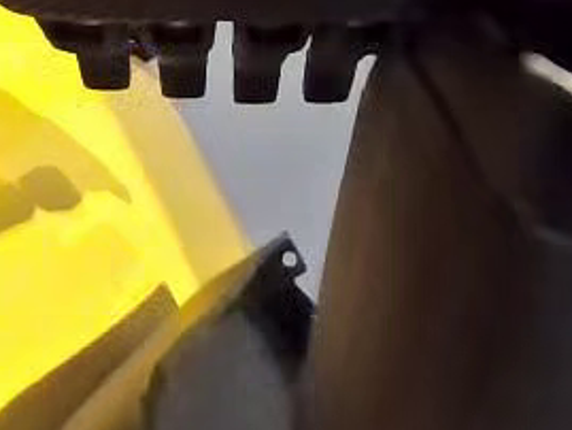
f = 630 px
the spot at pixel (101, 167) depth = 26.0 cm
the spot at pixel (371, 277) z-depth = 6.4 cm
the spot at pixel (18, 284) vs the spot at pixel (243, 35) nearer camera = the spot at pixel (243, 35)
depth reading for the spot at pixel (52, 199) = 20.2 cm
